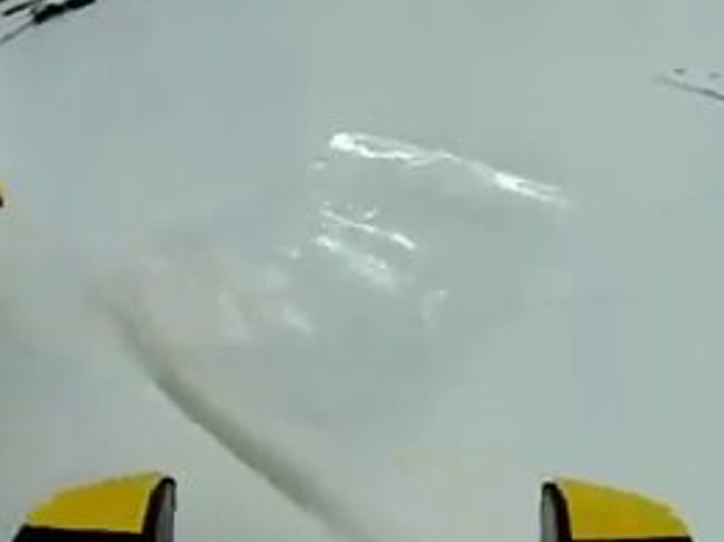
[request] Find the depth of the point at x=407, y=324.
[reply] 0.259 metres
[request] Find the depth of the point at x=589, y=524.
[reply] 0.087 metres
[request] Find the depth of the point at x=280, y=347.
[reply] 0.256 metres
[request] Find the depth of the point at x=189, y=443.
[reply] 0.218 metres
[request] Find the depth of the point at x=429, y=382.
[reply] 0.234 metres
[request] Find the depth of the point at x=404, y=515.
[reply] 0.190 metres
